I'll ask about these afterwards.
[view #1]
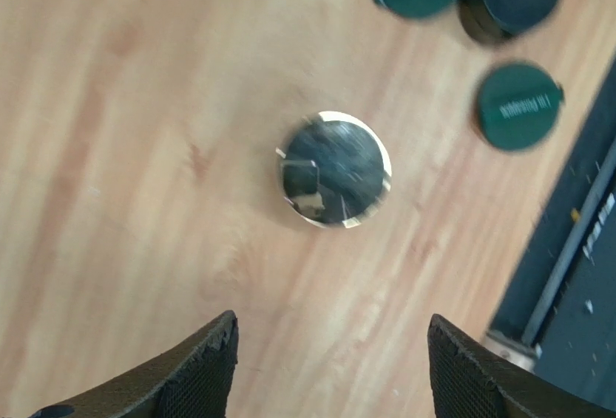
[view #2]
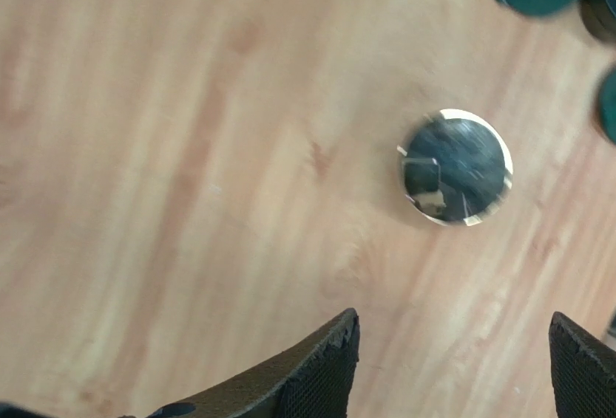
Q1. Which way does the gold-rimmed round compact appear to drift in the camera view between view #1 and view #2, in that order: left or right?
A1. right

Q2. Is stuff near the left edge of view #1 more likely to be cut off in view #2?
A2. no

